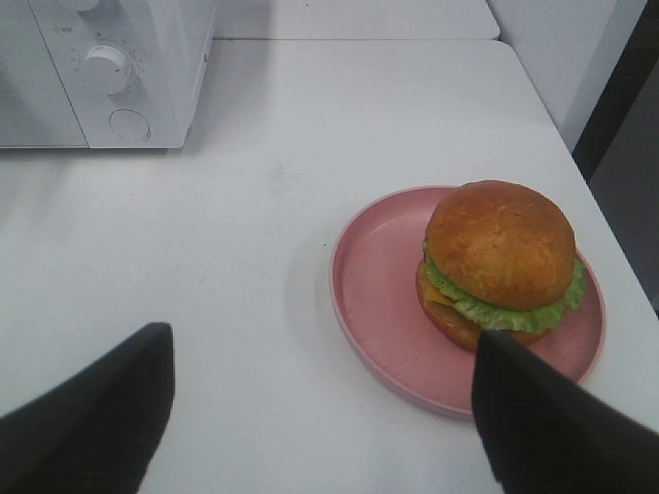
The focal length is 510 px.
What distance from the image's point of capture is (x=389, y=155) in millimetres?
538

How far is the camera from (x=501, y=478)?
107 mm

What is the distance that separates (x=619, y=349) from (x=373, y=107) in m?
0.349

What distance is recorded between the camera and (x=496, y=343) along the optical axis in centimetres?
11.1

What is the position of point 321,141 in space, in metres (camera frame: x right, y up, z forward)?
(-0.009, 0.093, 0.551)

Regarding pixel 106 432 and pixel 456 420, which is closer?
pixel 106 432

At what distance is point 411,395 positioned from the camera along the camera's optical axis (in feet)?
1.133

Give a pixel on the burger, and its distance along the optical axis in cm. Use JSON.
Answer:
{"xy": [500, 259], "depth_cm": 33.5}

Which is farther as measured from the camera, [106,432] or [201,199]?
[201,199]

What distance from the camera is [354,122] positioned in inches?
22.56

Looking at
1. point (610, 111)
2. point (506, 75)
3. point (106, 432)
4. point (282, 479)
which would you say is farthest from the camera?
point (610, 111)

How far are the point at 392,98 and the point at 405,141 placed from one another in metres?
0.079

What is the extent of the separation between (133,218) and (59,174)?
103 millimetres

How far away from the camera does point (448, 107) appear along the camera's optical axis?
23.45 inches

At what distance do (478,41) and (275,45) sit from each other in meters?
0.271

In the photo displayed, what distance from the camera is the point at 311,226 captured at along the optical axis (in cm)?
47.1

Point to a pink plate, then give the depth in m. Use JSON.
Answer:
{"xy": [382, 300], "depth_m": 0.416}

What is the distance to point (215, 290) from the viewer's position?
0.422 m

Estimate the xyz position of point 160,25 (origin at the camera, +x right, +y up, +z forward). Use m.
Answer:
(-0.141, 0.168, 0.430)
